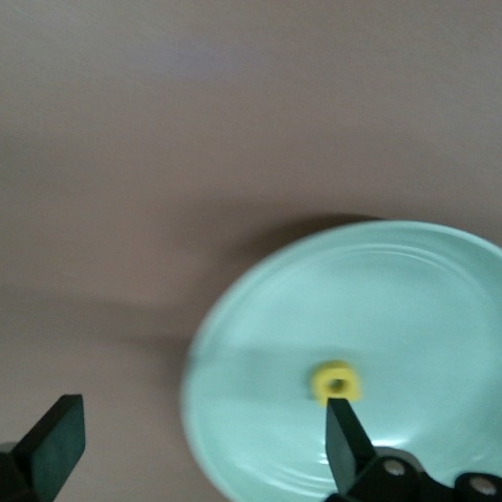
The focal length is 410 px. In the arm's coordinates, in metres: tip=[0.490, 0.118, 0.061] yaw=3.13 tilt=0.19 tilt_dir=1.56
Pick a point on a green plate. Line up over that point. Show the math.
Green plate: pixel (449, 332)
Going straight down, the gripper lands at: (213, 344)
Offset right in the image ≈ 0.129 m
Offset up in the image ≈ -0.002 m
Image right, in the arm's axes = (cos(yaw), sin(yaw)) = (cos(3.13), sin(3.13)) = (-1.000, 0.012)
Image up, in the arm's axes = (-sin(yaw), cos(yaw)) = (-0.012, -1.000)
Move = offset right × image right + offset up × image up = 0.129 × (-1.000, 0.012) + (-0.002) × (-0.012, -1.000) = (-0.129, 0.004) m
New position = tip + move = (0.490, 0.118) + (-0.129, 0.004) = (0.361, 0.122) m
Distance to move = √((-0.129)² + 0.004²) = 0.129 m
Lined up to begin with (within 0.02 m)? 0.129 ≥ 0.02, so no
